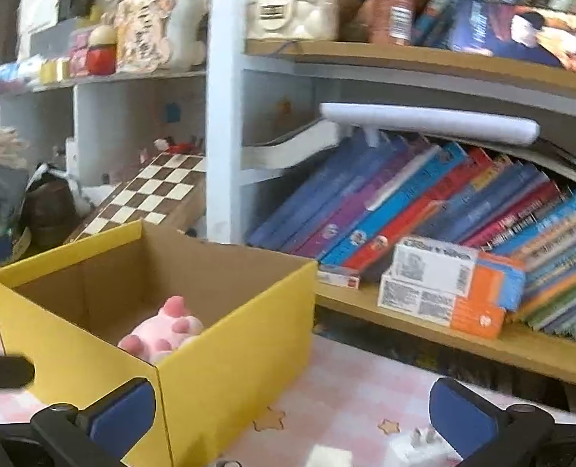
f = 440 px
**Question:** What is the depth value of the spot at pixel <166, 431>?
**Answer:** 25.8 centimeters

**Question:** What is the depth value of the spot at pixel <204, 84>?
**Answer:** 90.7 centimeters

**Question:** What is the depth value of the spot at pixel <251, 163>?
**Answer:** 56.4 centimeters

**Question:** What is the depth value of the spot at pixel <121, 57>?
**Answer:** 60.4 centimeters

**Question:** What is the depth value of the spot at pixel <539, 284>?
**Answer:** 45.4 centimeters

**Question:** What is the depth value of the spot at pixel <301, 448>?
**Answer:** 33.9 centimeters

